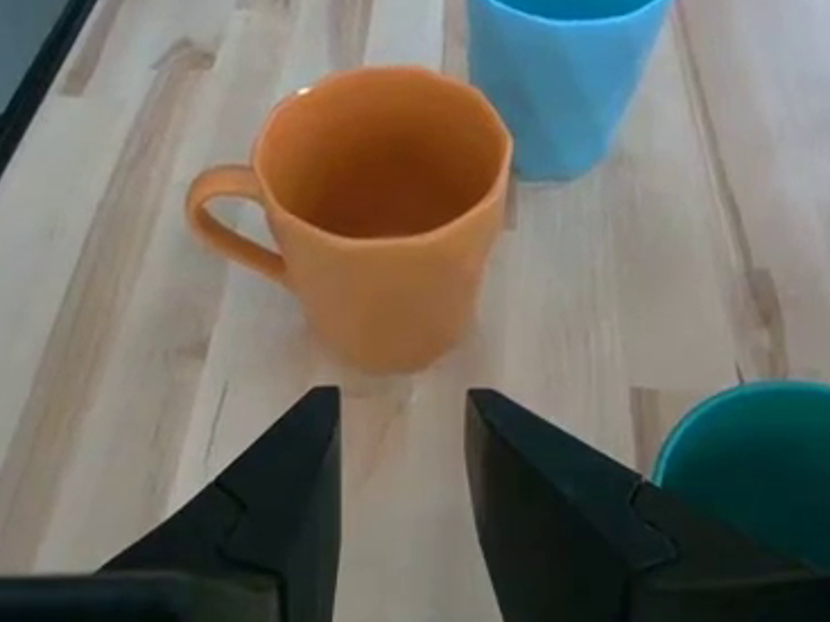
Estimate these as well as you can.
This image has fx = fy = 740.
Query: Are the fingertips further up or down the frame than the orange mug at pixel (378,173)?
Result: down
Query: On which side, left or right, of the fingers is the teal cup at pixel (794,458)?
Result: right
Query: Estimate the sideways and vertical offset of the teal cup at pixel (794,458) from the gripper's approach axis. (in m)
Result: 0.11 right; 0.05 down
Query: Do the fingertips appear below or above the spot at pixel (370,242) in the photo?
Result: below
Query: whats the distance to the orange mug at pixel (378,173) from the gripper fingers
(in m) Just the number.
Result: 0.20
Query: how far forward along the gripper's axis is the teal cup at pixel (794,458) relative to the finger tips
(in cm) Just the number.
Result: 7
